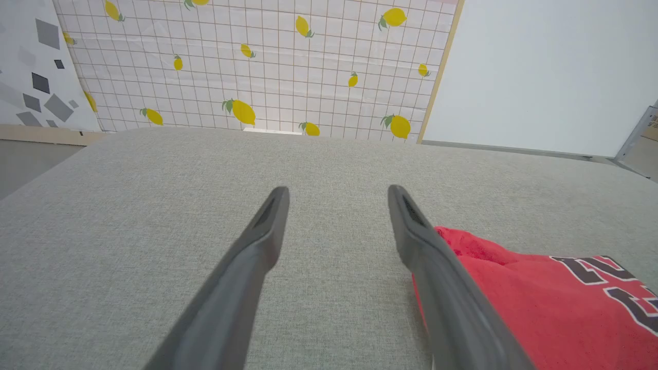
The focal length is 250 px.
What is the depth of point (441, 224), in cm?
26.8
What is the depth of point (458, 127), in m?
1.15
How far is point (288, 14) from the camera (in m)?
0.76
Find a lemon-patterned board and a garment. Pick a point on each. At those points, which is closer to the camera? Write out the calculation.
Lemon-patterned board: pixel (256, 67), depth ≈ 84.3 cm
Garment: pixel (540, 302), depth ≈ 16.8 cm
Compare the depths: 16.8 < 84.3
Closer to the camera: garment
